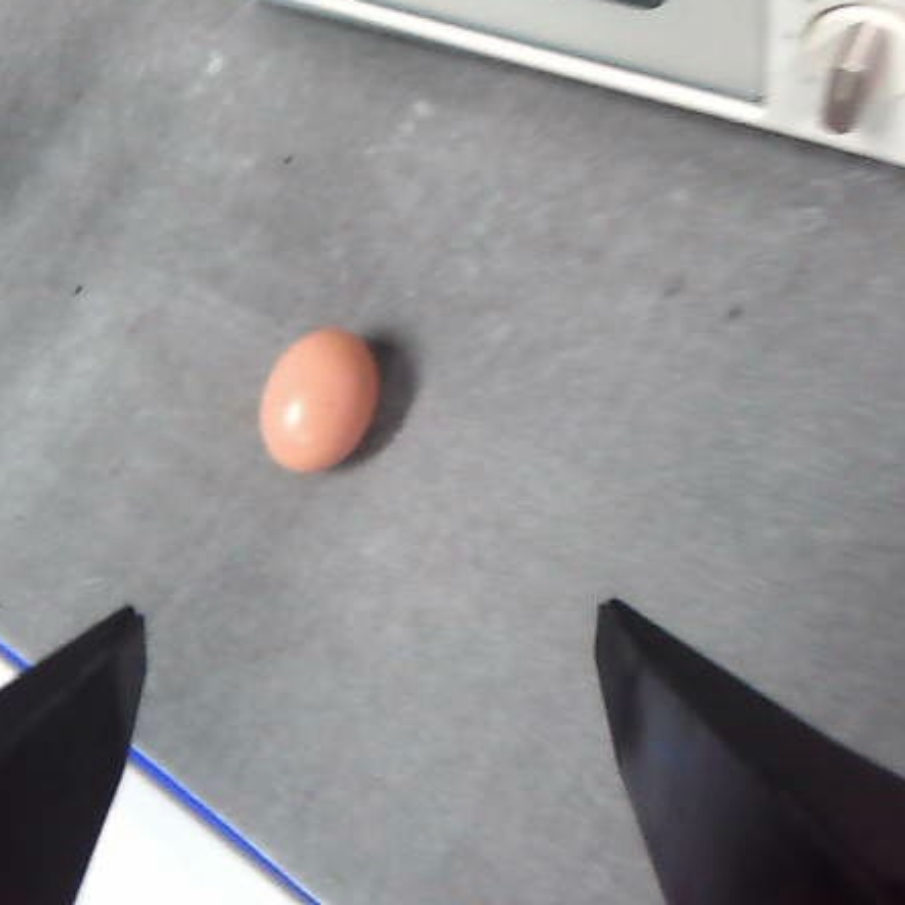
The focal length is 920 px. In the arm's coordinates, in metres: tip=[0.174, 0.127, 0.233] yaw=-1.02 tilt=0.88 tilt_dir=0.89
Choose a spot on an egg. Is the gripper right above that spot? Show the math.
Egg: at (323, 385)
Spot straight below the gripper: (607, 764)
Error right in the image ≈ -0.084 m
Error up in the image ≈ 0.131 m
Image right, in the arm's axes = (cos(yaw), sin(yaw)) = (cos(-1.02), sin(-1.02)) = (0.523, -0.852)
Image up, in the arm's axes = (-sin(yaw), cos(yaw)) = (0.852, 0.523)
Move = error right × image right + error up × image up = -0.084 × (0.523, -0.852) + 0.131 × (0.852, 0.523) = (0.068, 0.140) m
New position = tip + move = (0.174, 0.127) + (0.068, 0.140) = (0.242, 0.267) m
Distance to move = √(0.068² + 0.140²) = 0.156 m
Lined up (within 0.02 m)? 0.156 ≥ 0.02, so no
